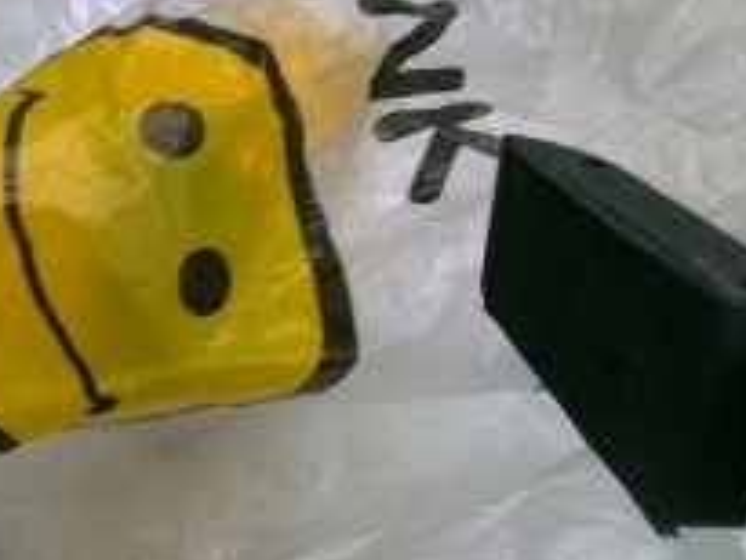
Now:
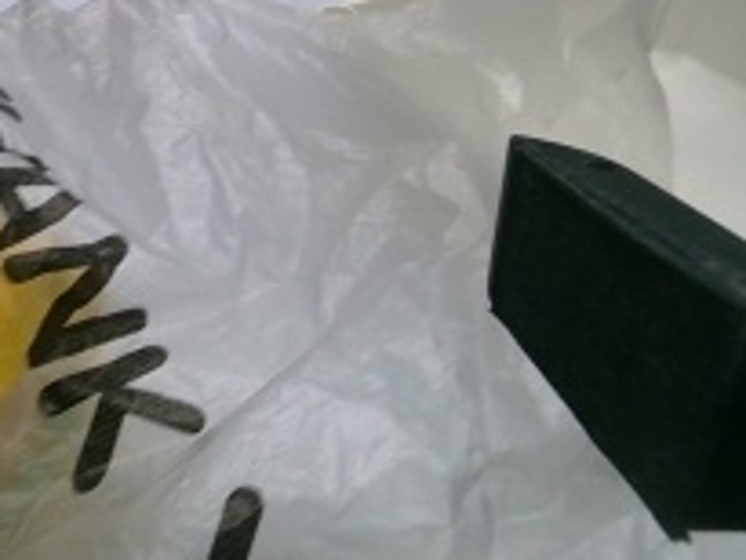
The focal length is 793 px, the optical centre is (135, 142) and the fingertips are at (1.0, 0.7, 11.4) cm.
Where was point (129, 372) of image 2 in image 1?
[458, 116]
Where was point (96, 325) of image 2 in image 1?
[423, 75]
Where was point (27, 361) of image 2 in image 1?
[369, 90]
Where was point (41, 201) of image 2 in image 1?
out of view
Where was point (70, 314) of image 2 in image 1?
[405, 59]
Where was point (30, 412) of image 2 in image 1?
[366, 138]
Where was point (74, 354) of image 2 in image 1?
[403, 97]
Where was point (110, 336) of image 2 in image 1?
[434, 88]
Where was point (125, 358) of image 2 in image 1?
[449, 107]
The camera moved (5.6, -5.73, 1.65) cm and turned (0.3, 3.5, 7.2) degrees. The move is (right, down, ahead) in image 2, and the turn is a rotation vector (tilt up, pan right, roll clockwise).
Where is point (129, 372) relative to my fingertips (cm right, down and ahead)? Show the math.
In image 1: (458, 116)
Lens distortion: small
Corrected for the turn = (458, 116) rotated by (-0.3, -3.5, -7.2) degrees = (398, 84)
Disparity in y = 84 - 372 = -288 px
Pixels from centre = 84 - 142 = -58 px
Depth = (focal length × move down - pixels from centre × move ahead) / disparity = (793 × (-5.73) - (-58) × 1.65) / (-288) = (-4543.89 - (-95.7)) / (-288) = -4448.19 / (-288) = 15.4 cm
Right of the camera = (x - centre x) × depth / focal length = (129 - 135) × 15.4 / 793 = -0.1 cm
Down from the camera = (y - centre y) × depth / focal length = (372 - 142) × 15.4 / 793 = 4.5 cm
From the fingertips = (right, down, depth) - fingertips = (-0.1, 4.5, 15.4) - (1.0, 0.7, 11.4) = (-1.1, 3.8, 4.0) cm
Would the fingertips close on that exact spot? no
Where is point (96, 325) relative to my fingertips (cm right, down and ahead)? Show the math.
In image 1: (423, 75)
Lens distortion: small
Corrected for the turn = (423, 75) rotated by (-0.3, -3.5, -7.2) degrees = (359, 49)
Disparity in y = 49 - 325 = -276 px
Pixels from centre = 49 - 142 = -93 px
Depth = (focal length × move down - pixels from centre × move ahead) / disparity = (793 × (-5.73) - (-93) × 1.65) / (-276) = (-4543.89 - (-153.45)) / (-276) = -4390.44 / (-276) = 15.9 cm
Right of the camera = (x - centre x) × depth / focal length = (96 - 135) × 15.9 / 793 = -0.8 cm
Down from the camera = (y - centre y) × depth / focal length = (325 - 142) × 15.9 / 793 = 3.7 cm
From the fingertips = (right, down, depth) - fingertips = (-0.8, 3.7, 15.9) - (1.0, 0.7, 11.4) = (-1.8, 3.0, 4.5) cm
Would the fingertips close on that exact spot? no
